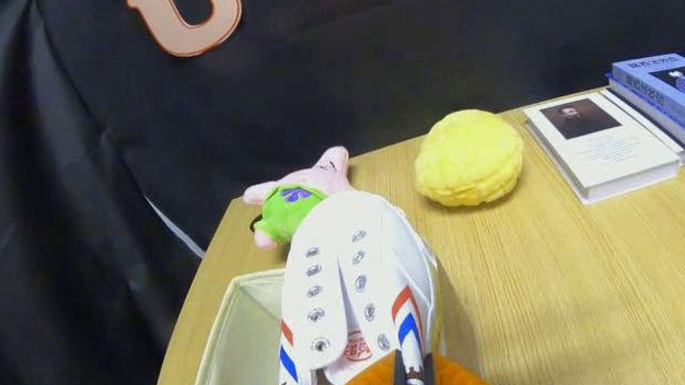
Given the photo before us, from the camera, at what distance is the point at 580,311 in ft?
0.926

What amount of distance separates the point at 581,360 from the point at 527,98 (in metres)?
0.671

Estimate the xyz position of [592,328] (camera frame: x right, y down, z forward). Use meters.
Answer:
(0.234, 0.152, 0.260)

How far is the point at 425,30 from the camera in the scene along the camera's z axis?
0.659 metres

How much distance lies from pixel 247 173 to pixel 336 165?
1.268 ft

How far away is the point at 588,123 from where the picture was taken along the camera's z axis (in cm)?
47.8

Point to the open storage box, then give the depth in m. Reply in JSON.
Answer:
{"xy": [231, 377], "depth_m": 0.272}

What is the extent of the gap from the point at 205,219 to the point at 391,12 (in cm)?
82.0

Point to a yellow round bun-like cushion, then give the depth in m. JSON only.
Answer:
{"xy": [469, 158], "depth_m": 0.430}

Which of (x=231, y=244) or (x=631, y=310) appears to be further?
(x=231, y=244)

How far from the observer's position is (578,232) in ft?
1.190

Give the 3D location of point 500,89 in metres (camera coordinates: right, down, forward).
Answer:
(0.339, -0.270, 0.710)

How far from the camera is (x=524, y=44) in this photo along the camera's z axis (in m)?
0.638

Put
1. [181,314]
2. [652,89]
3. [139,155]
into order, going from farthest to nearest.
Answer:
[139,155]
[181,314]
[652,89]

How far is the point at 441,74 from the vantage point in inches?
28.09

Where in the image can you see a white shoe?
[357,290]

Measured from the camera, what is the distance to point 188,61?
756 millimetres

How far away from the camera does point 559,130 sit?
49.6 centimetres

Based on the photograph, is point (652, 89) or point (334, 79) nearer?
point (652, 89)
